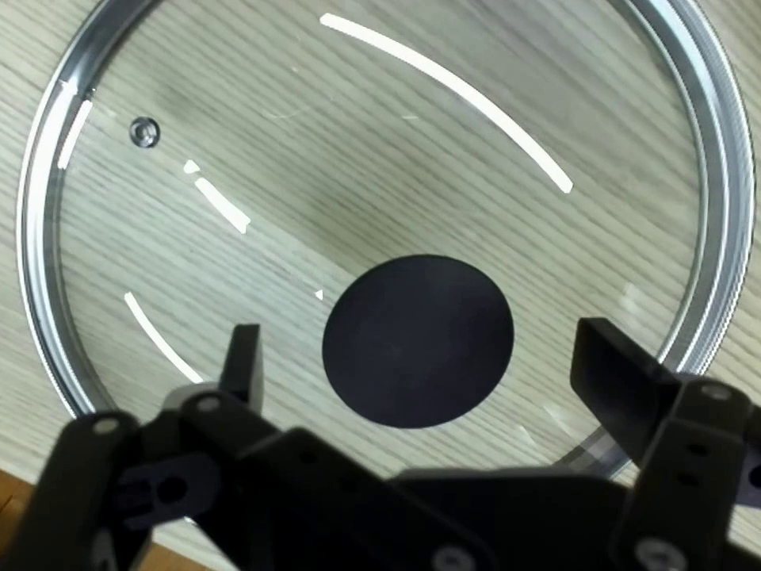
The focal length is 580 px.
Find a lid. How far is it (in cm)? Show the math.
Position in the image: (384, 177)
Edges: (20, 237), (750, 237)
Size in the image = 750 - 20 = 730 px
Physical size: about 29.5 cm
Distance = focal length * physical size / size in the image = 580 * 29.5 / 730 = 23.4 cm
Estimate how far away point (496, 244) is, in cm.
24.1
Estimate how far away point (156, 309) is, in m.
0.244
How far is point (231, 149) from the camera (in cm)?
22.1
